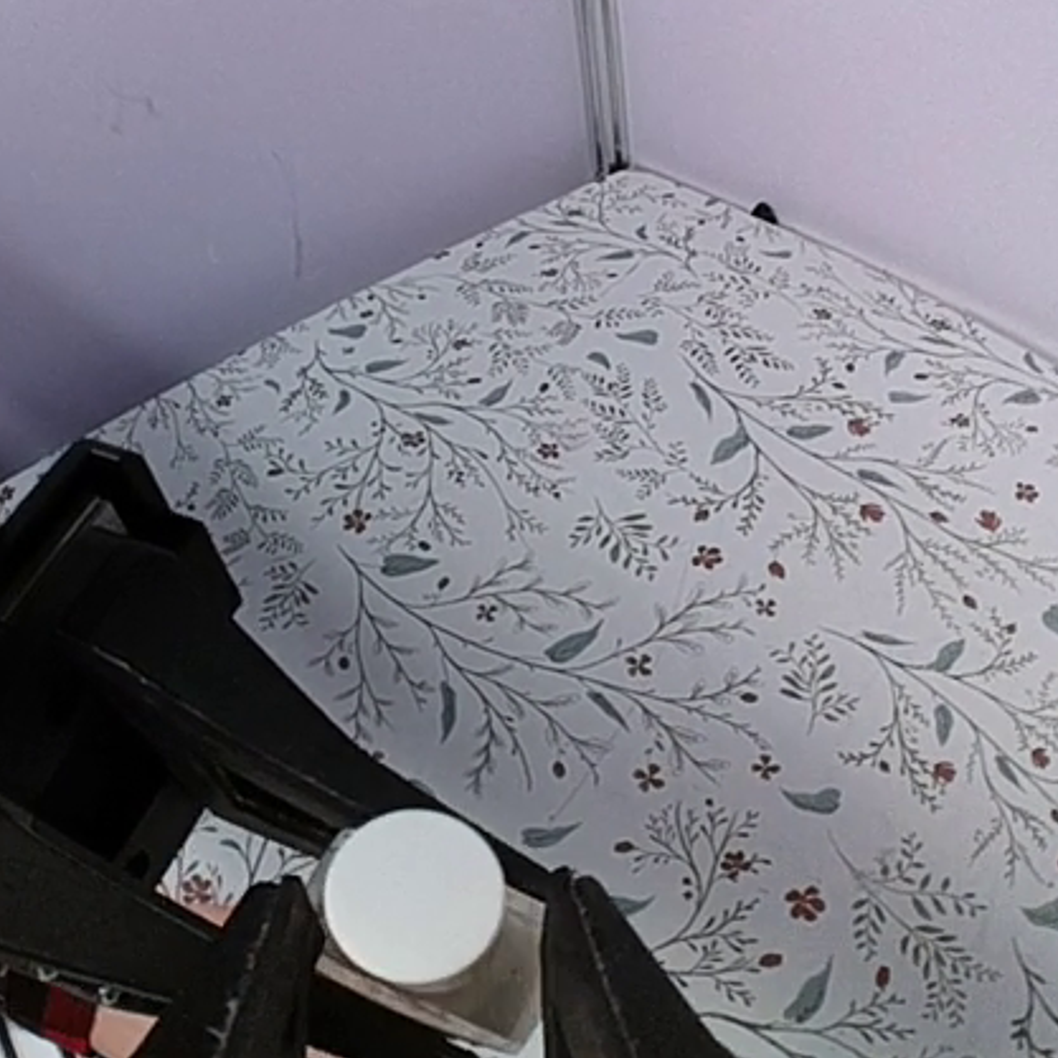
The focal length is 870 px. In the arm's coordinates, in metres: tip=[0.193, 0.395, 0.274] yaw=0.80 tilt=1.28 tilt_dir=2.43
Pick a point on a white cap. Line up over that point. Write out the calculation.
White cap: pixel (414, 891)
Where the gripper would land: (420, 915)
Offset right in the picture: about 0.006 m
Offset up in the picture: about -0.007 m (measured parallel to the ground, though from here the point appears above the landing spot)
Picture right, in the arm's axes = (cos(yaw), sin(yaw)) = (cos(0.80), sin(0.80)) = (0.697, 0.717)
Picture up, in the arm's axes = (-sin(yaw), cos(yaw)) = (-0.717, 0.697)
Move = offset right * picture right + offset up * picture up = 0.006 * (0.697, 0.717) + (-0.007) * (-0.717, 0.697) = (0.009, -0.001) m
Target = tip + move = (0.193, 0.395) + (0.009, -0.001) = (0.202, 0.394) m
Distance to move = sqrt(0.009^2 + (-0.001)^2) = 0.009 m
Already lined up (within 0.02 m)? 0.009 < 0.02, so yes
